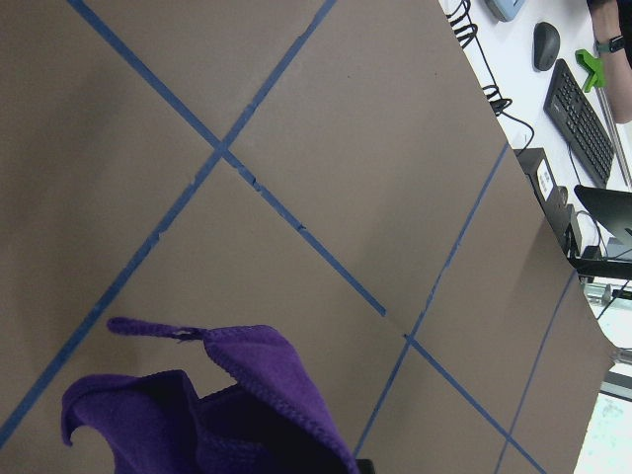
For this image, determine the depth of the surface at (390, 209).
0.626 m
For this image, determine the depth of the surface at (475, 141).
0.746 m
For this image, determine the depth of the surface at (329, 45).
0.534 m
